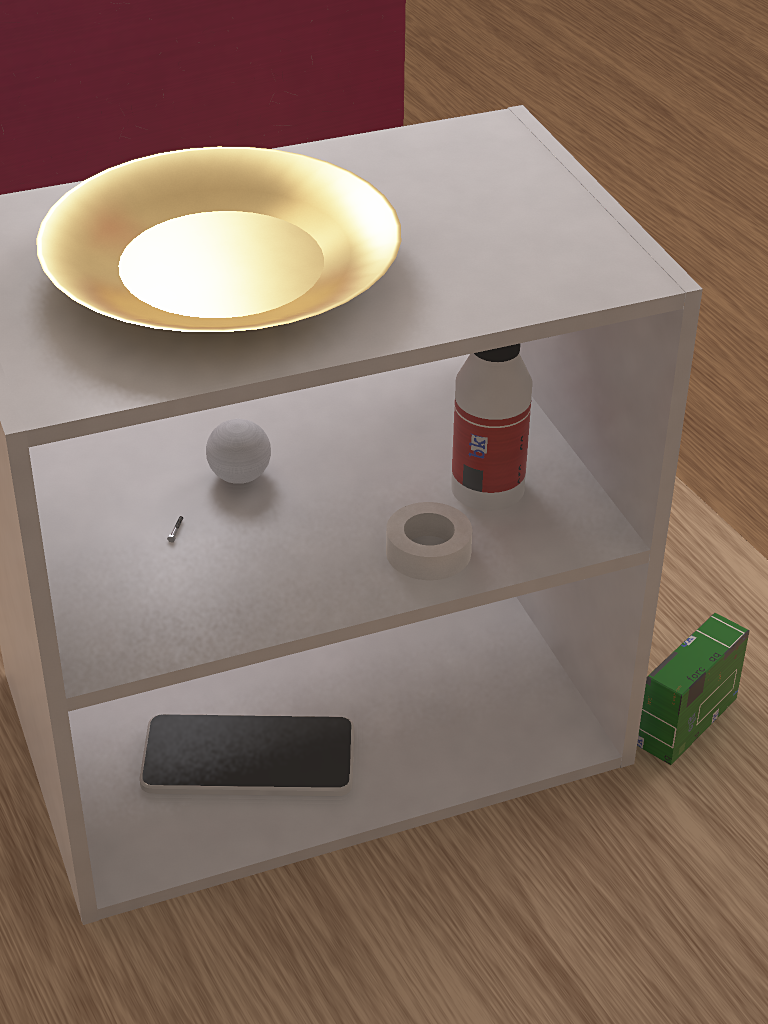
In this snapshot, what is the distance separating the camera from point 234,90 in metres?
1.665

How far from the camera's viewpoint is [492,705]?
1.275m

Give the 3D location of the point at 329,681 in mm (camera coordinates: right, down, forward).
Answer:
(-40, 125, 1292)

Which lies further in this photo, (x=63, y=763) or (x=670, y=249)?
(x=670, y=249)

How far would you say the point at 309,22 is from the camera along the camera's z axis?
5.457 ft

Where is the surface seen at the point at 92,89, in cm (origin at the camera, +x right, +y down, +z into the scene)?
(-26.4, -38.3, 159.2)

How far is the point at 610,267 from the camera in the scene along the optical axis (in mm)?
1016

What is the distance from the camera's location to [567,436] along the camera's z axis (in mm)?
1201

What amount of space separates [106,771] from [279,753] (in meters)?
0.121

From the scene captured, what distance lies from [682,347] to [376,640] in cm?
40.4

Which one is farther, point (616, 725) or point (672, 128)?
point (672, 128)

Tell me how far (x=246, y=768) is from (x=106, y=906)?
0.460 ft

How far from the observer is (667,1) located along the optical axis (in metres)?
3.883

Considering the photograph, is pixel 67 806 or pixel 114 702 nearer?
pixel 67 806

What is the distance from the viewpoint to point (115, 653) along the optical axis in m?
1.038

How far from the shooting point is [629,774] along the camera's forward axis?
48.75 inches

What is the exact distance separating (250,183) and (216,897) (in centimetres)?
46.0
